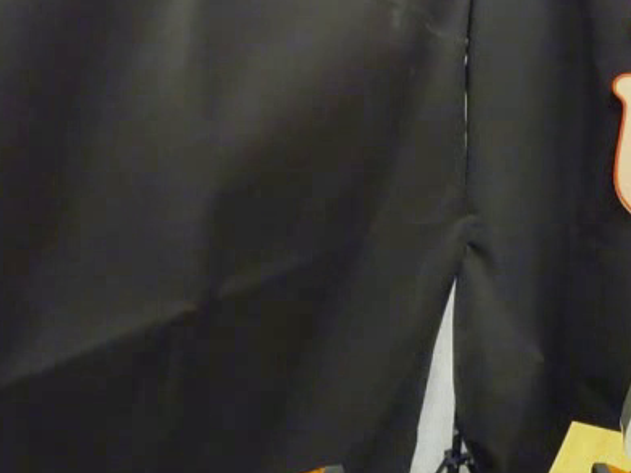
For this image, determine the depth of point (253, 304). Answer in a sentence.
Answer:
In this image, the depth of point (253, 304) is roughly 22.8 inches.
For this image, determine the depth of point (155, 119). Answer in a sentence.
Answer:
In this image, the depth of point (155, 119) is roughly 16.8 inches.
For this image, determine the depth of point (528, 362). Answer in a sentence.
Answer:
In this image, the depth of point (528, 362) is roughly 38.4 inches.
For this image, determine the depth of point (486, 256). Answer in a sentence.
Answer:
In this image, the depth of point (486, 256) is roughly 38.3 inches.
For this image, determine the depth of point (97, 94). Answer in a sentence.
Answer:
In this image, the depth of point (97, 94) is roughly 14.8 inches.
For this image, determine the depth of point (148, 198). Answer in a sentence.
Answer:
In this image, the depth of point (148, 198) is roughly 17.2 inches.
